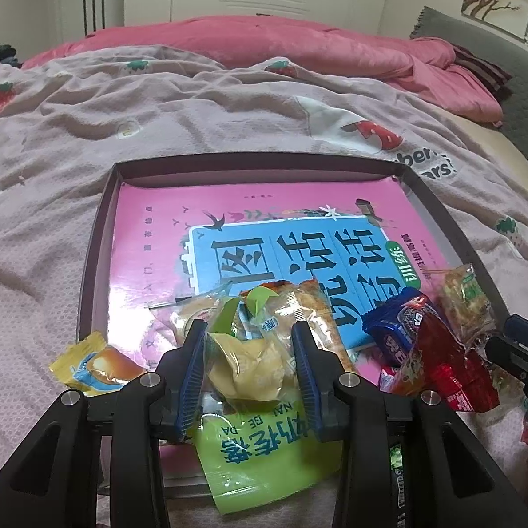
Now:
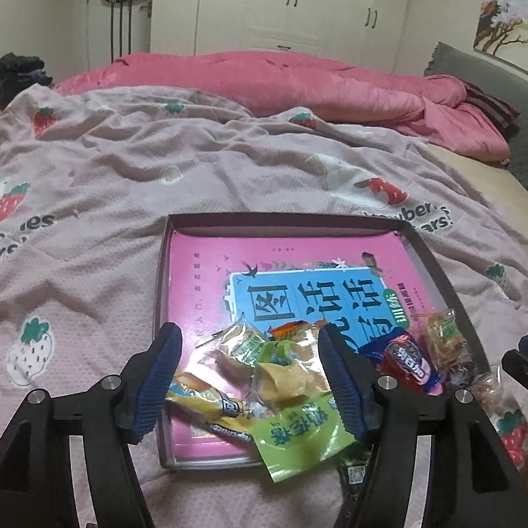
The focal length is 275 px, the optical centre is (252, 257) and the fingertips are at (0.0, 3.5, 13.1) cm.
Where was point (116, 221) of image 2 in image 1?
[62, 181]
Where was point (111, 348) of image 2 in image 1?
[45, 330]
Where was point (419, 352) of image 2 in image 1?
[440, 318]
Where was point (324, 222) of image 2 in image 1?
[307, 164]
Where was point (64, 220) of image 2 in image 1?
[9, 189]
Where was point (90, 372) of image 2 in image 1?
[23, 361]
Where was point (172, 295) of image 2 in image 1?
[116, 258]
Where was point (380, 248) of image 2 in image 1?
[377, 195]
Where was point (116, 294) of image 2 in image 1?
[54, 263]
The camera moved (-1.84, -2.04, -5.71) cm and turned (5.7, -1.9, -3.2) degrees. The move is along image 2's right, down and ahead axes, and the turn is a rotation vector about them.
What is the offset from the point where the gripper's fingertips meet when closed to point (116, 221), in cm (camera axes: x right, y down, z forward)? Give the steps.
In image 1: (62, 181)
Lens distortion: too large to triangulate
Depth ~ 27.9 cm
Right of the camera ~ -15.2 cm
Down from the camera ~ -4.0 cm
From the fingertips = (right, down, depth) - fingertips = (-15.2, -4.0, 27.9) - (0.0, 3.5, 13.1) = (-15.2, -7.5, 14.8) cm
Is that point where the fingertips would close? no
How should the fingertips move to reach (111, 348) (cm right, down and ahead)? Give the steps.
In image 1: (45, 330)
Lens distortion: too large to triangulate
Depth ~ 19.4 cm
Right of the camera ~ -11.5 cm
Down from the camera ~ 7.4 cm
From the fingertips = (right, down, depth) - fingertips = (-11.5, 7.4, 19.4) - (0.0, 3.5, 13.1) = (-11.5, 3.9, 6.3) cm
Is that point where the fingertips would close? no
